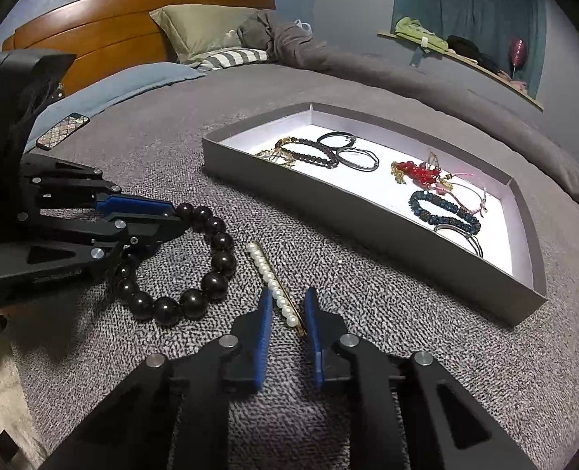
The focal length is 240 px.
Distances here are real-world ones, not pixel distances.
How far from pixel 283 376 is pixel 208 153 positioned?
0.18 metres

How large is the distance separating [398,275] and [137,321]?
148mm

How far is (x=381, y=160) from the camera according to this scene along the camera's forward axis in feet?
0.79

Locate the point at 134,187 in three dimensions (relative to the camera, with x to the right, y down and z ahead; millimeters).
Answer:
(-142, -44, 183)

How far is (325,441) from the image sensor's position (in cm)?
6.8

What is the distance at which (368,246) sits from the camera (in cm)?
14.3

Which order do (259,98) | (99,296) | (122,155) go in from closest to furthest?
(99,296), (122,155), (259,98)

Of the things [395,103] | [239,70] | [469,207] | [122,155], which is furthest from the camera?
[239,70]

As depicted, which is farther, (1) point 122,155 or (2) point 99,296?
(1) point 122,155

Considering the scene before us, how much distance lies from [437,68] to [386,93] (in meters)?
1.56

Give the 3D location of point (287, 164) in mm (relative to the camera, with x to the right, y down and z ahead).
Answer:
(-1, -65, 213)

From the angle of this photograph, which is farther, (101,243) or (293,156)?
(293,156)

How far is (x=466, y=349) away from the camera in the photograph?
92 millimetres

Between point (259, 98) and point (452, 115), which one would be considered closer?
point (259, 98)

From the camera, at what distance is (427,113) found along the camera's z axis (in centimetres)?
47.8

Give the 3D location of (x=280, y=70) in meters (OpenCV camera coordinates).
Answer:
(-0.029, -0.597, 0.721)

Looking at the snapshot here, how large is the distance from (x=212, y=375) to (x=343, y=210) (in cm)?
11.2

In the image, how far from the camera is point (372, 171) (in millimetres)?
220

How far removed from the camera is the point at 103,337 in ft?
0.30

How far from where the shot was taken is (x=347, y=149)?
0.25 meters

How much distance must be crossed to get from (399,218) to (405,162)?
163mm

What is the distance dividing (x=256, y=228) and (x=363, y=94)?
0.55 m

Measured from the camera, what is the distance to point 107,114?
397 millimetres
